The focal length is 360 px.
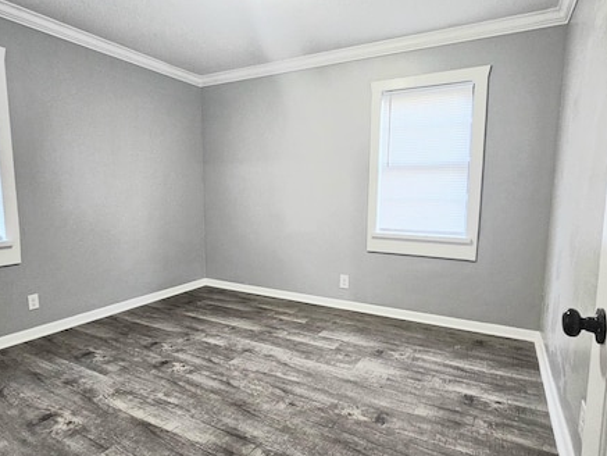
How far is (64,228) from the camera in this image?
3.15 meters

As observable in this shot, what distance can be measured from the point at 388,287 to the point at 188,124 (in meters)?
2.93

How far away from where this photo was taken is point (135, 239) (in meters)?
3.76

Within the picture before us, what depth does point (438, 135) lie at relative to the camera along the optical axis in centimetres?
316

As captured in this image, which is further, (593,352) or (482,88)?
(482,88)

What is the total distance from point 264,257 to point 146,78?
2.27 m

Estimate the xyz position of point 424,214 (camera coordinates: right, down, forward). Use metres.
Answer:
(1.11, -0.12, 3.28)

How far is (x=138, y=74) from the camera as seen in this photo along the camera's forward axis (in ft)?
12.1

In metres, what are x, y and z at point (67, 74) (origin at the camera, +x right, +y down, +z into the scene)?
(-2.02, -1.31, 3.10)

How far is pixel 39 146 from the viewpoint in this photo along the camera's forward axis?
9.61ft

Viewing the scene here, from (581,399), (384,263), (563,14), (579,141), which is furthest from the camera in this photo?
(384,263)

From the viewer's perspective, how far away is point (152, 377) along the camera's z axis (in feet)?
7.68

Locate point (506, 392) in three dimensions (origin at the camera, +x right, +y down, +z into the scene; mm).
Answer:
(1234, 1003, 2154)

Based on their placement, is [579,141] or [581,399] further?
[579,141]

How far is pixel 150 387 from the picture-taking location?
2226mm

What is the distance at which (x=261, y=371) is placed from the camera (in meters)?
2.42

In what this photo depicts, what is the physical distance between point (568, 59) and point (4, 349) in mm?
4577

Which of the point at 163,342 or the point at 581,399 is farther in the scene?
the point at 163,342

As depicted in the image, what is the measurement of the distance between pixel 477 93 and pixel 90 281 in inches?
150

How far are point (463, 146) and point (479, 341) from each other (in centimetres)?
163

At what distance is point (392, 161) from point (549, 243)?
143 cm

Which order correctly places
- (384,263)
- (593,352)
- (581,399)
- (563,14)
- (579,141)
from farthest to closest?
1. (384,263)
2. (563,14)
3. (579,141)
4. (581,399)
5. (593,352)

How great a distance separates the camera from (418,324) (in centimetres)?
327
